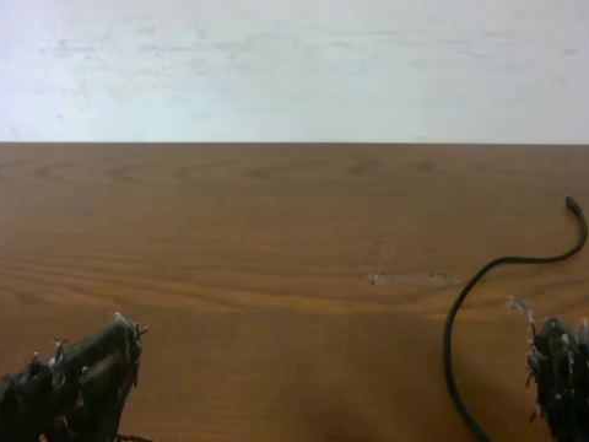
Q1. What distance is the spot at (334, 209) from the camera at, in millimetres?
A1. about 447 mm

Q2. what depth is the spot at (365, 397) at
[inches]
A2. about 10.1 in

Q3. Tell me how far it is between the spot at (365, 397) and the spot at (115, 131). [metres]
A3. about 0.574 m

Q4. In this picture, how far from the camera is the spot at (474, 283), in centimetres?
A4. about 33.2 cm

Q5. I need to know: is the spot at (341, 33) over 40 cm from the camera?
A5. yes

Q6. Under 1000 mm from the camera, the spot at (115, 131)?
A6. yes

